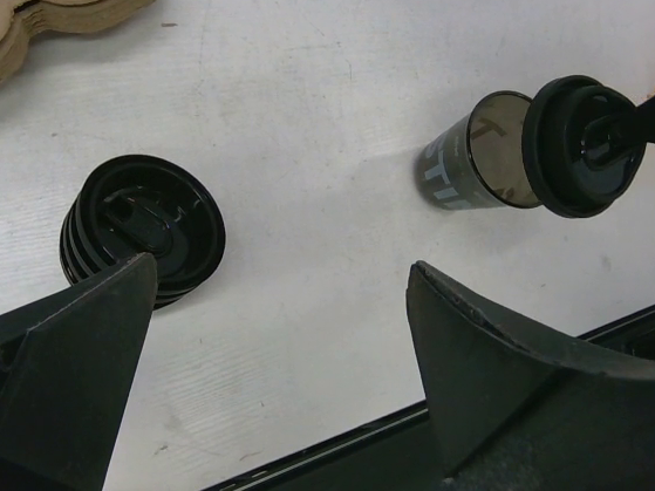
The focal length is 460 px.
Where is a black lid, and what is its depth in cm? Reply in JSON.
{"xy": [140, 204], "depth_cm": 28.0}
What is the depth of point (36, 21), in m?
0.28
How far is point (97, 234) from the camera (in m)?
0.24
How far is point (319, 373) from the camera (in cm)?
35.8
